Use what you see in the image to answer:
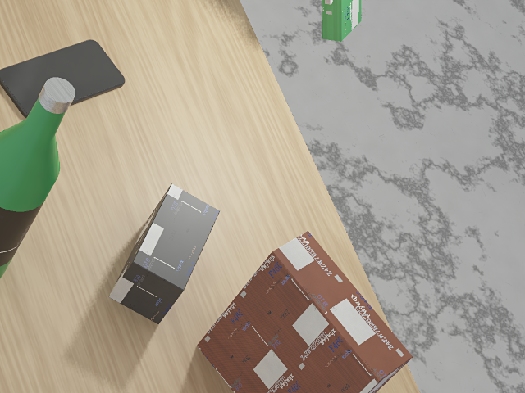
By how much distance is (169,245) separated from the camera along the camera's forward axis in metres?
1.61

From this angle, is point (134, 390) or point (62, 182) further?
point (62, 182)

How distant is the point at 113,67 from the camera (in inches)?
71.70

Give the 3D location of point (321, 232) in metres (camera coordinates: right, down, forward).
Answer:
(0.074, 0.045, 1.824)

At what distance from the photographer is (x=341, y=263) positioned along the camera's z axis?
5.936 ft

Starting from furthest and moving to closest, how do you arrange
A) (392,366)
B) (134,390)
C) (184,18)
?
(184,18)
(134,390)
(392,366)

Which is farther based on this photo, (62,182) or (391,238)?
(391,238)

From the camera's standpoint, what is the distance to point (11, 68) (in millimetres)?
1750

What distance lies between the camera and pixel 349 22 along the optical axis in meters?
1.98

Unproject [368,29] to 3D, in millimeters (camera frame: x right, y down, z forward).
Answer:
(231, -363, 3181)

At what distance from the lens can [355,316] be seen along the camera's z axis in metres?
1.50

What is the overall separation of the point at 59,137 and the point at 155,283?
249mm

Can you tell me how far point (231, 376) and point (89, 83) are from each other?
416 mm

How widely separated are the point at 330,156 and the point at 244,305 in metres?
1.37

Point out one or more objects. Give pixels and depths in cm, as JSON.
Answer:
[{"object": "bottle", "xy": [29, 165], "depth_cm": 141.6}]

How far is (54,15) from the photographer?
72.45 inches

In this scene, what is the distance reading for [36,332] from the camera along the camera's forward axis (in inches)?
61.70

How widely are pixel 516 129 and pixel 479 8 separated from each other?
351mm
